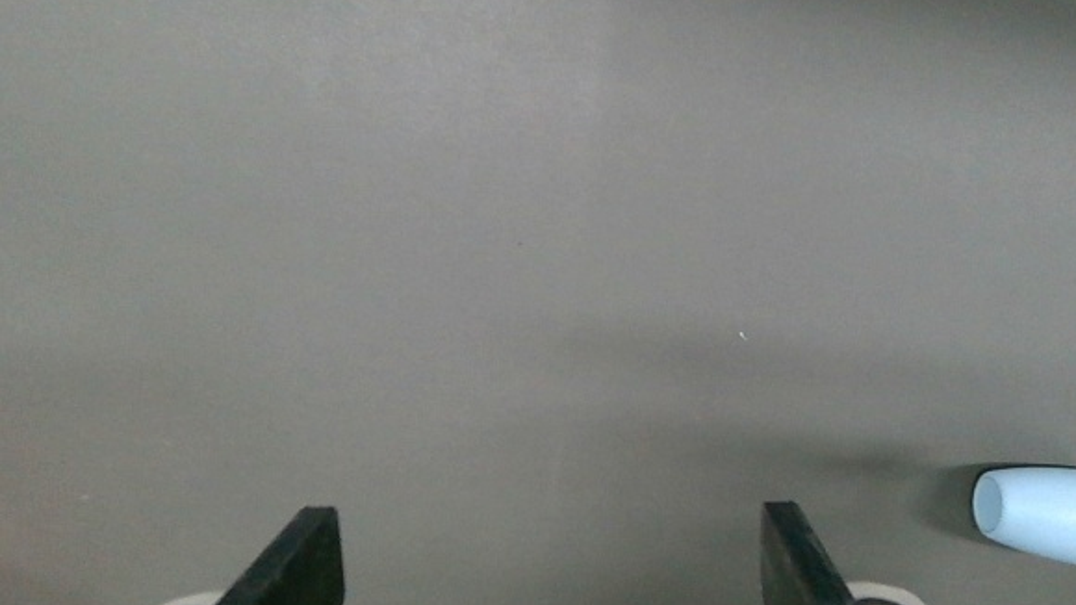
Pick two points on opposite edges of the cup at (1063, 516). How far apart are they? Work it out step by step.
Real size ≈ 7.2 cm
Edges: (1055, 560), (1073, 469)
Size in the image = √((1073 - 1055)² + (560 - 469)²) = 93 px
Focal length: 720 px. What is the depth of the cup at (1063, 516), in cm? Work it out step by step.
Distance from the camera = focal length × real size / size in the image = 720 × 7.2 / 93 = 55.7 cm
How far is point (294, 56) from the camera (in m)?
0.527
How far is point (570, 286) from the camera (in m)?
0.564
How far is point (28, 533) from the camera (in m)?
0.582
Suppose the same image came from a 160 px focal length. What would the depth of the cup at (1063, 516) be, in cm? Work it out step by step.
Distance from the camera = focal length × real size / size in the image = 160 × 7.2 / 93 = 12.4 cm
